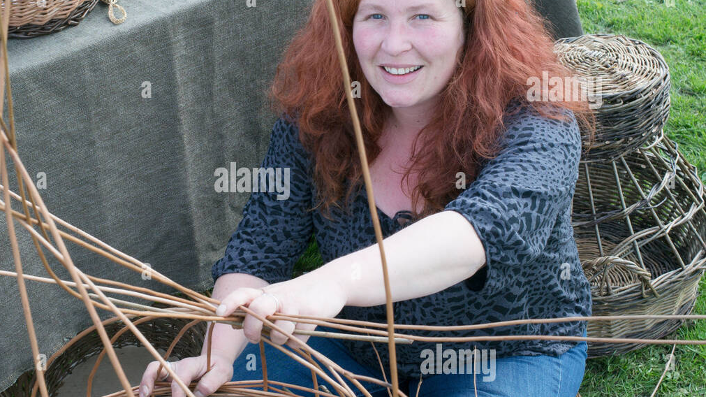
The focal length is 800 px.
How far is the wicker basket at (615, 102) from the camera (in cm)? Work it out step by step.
Edges: (611, 34), (611, 159)
Physical span ≈ 25.2 cm
Span in the image = 159 − 34 = 125 px
Depth = focal length × physical span ÷ span in the image = 800 × 25.2 ÷ 125 = 161.3 cm
